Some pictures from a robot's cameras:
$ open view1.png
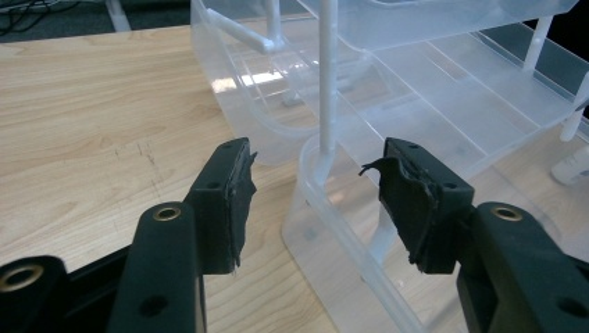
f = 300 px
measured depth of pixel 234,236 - 8.4 cm
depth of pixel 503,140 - 22.3 cm
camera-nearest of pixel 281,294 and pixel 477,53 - pixel 281,294
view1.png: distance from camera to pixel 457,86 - 26.0 cm
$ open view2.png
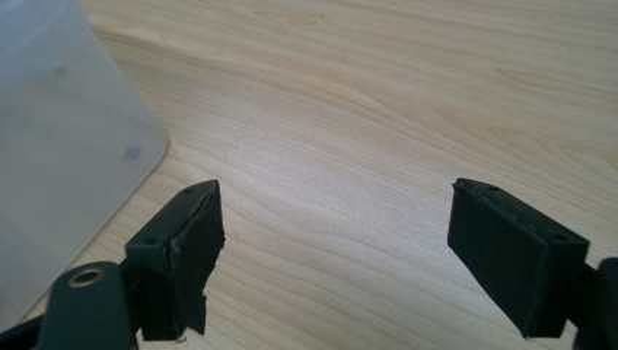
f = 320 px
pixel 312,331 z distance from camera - 15.4 cm
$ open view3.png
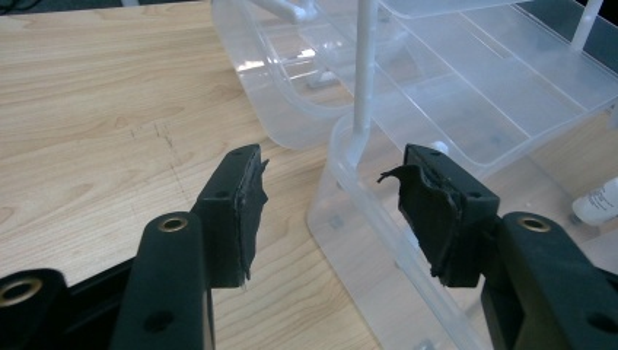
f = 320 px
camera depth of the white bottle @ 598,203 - 31.2 cm
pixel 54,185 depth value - 24.8 cm
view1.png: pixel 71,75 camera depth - 34.0 cm
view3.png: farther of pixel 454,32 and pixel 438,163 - pixel 454,32
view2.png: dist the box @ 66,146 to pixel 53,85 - 3.1 cm
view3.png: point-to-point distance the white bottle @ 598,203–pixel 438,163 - 32.9 cm
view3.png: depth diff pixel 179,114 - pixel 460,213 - 23.3 cm
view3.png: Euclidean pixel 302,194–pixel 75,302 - 23.3 cm
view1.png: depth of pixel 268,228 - 27.8 cm
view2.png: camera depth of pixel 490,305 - 15.0 cm
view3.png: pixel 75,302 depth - 6.2 cm
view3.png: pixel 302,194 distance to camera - 29.2 cm
